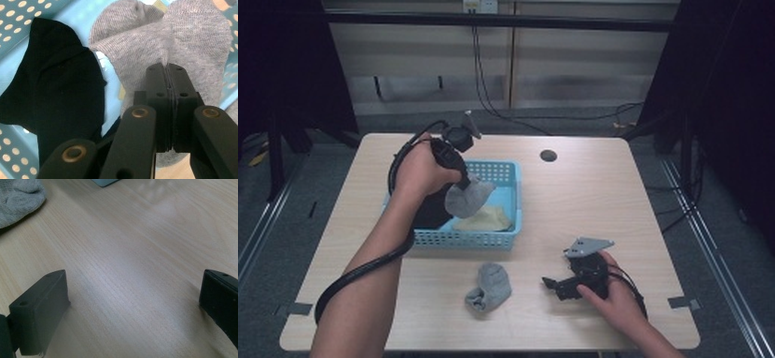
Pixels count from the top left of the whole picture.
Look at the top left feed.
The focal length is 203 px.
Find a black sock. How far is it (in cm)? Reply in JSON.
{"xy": [58, 77], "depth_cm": 24.0}
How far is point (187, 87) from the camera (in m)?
0.086
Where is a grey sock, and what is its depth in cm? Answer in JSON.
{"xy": [189, 35], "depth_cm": 11.3}
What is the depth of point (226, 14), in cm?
21.2
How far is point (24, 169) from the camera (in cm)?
22.7
